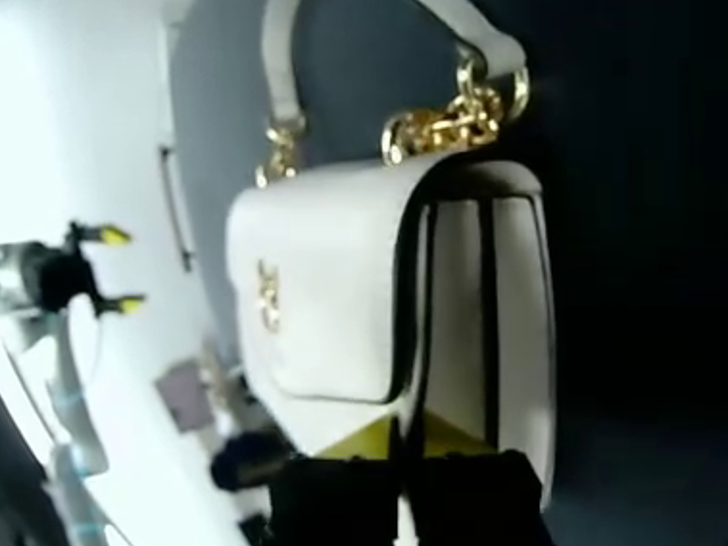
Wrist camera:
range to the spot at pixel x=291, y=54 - 22.4 cm
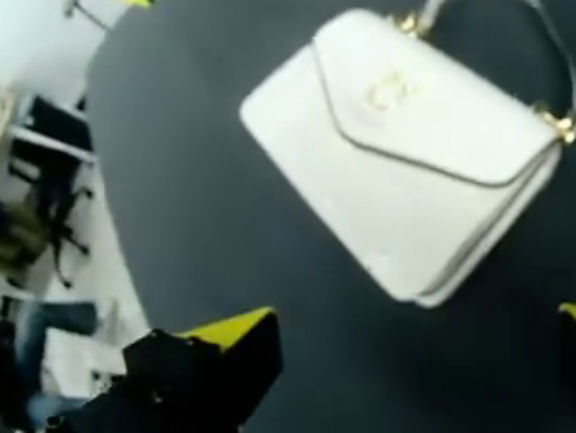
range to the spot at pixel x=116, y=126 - 59.0 cm
